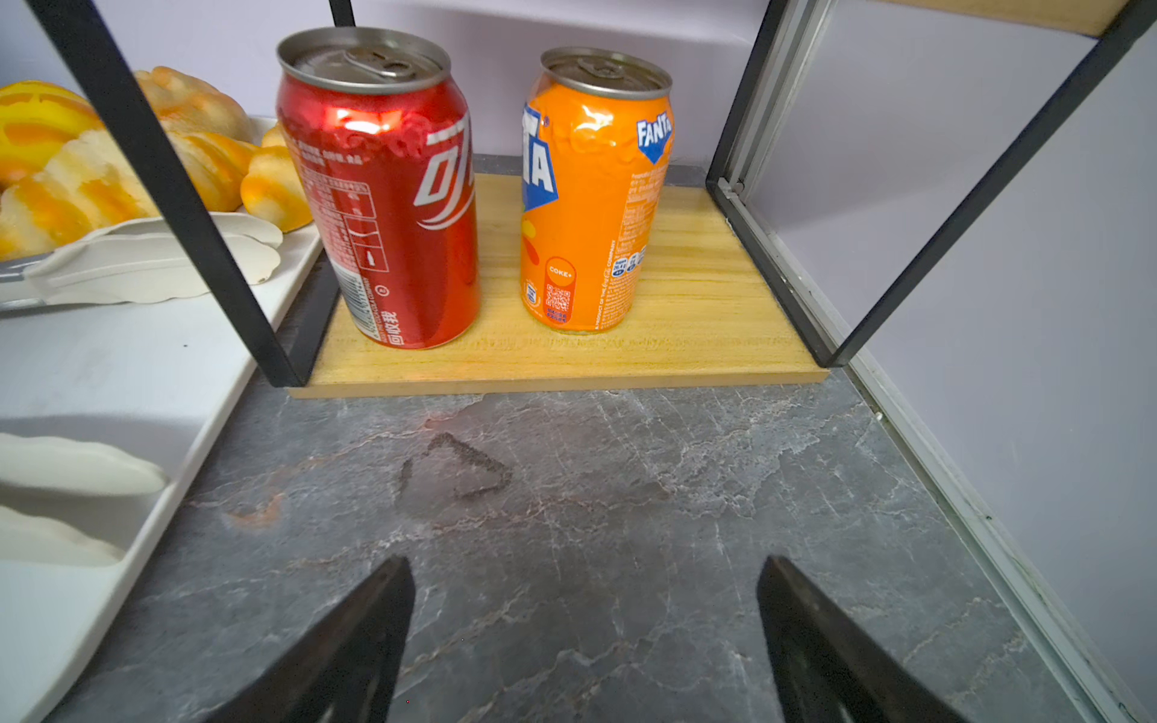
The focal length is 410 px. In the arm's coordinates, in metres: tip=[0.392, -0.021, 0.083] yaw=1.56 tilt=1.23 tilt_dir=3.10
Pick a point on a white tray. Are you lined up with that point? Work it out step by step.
White tray: at (126, 375)
Spot straight below the gripper: (561, 644)
Offset right in the picture: about -0.205 m
Offset up in the picture: about 0.094 m
Picture right, in the arm's axes = (cos(yaw), sin(yaw)) = (cos(1.56), sin(1.56)) = (0.011, 1.000)
Picture up, in the arm's axes = (-sin(yaw), cos(yaw)) = (-1.000, 0.011)
Move = offset right * picture right + offset up * picture up = -0.205 * (0.011, 1.000) + 0.094 * (-1.000, 0.011) = (-0.096, -0.204) m
Goal = tip + move = (0.392, -0.021) + (-0.096, -0.204) = (0.296, -0.225) m
Length of the move = sqrt((-0.096)^2 + (-0.204)^2) = 0.225 m
Lined up (within 0.02 m)? 0.225 >= 0.02, so no
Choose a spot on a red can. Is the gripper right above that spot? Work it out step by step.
Red can: at (371, 103)
Spot straight below the gripper: (561, 644)
Offset right in the picture: about -0.072 m
Offset up in the picture: about 0.112 m
Picture right, in the arm's axes = (cos(yaw), sin(yaw)) = (cos(1.56), sin(1.56)) = (0.011, 1.000)
Picture up, in the arm's axes = (-sin(yaw), cos(yaw)) = (-1.000, 0.011)
Move = offset right * picture right + offset up * picture up = -0.072 * (0.011, 1.000) + 0.112 * (-1.000, 0.011) = (-0.113, -0.071) m
Goal = tip + move = (0.392, -0.021) + (-0.113, -0.071) = (0.279, -0.092) m
Length of the move = sqrt((-0.113)^2 + (-0.071)^2) = 0.133 m
Lined up (within 0.02 m)? 0.133 >= 0.02, so no
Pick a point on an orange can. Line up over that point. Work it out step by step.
Orange can: at (596, 114)
Spot straight below the gripper: (561, 644)
Offset right in the picture: about 0.001 m
Offset up in the picture: about 0.132 m
Picture right, in the arm's axes = (cos(yaw), sin(yaw)) = (cos(1.56), sin(1.56)) = (0.011, 1.000)
Picture up, in the arm's axes = (-sin(yaw), cos(yaw)) = (-1.000, 0.011)
Move = offset right * picture right + offset up * picture up = 0.001 * (0.011, 1.000) + 0.132 * (-1.000, 0.011) = (-0.132, 0.002) m
Goal = tip + move = (0.392, -0.021) + (-0.132, 0.002) = (0.260, -0.019) m
Length of the move = sqrt((-0.132)^2 + 0.002^2) = 0.132 m
Lined up before moving (within 0.02 m)? 0.132 >= 0.02, so no
